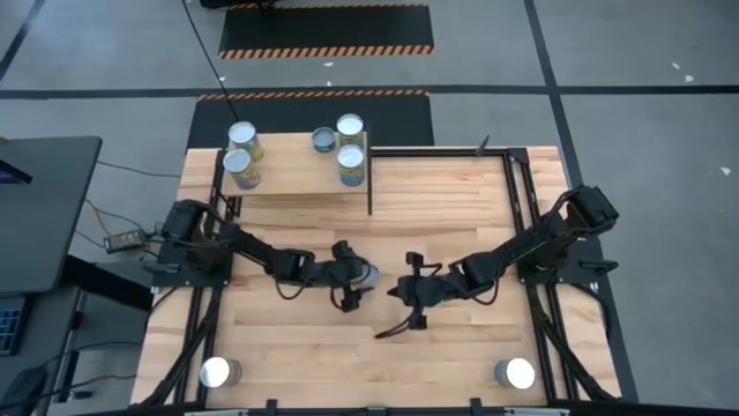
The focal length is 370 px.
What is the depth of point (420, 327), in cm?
83.8
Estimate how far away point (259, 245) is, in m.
0.76
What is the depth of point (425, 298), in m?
0.75
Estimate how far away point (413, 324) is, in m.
0.83
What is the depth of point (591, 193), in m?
0.68
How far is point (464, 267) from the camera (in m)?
0.79
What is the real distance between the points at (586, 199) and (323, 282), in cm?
54.7
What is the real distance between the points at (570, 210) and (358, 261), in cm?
47.3
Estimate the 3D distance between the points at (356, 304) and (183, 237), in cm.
42.0
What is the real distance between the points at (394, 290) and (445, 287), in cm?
20.9
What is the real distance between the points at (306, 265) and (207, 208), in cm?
25.1
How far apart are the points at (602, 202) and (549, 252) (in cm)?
24.7
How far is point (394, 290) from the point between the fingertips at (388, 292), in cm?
2.7
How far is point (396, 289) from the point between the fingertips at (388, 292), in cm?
3.6
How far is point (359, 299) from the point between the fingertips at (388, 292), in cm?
7.9
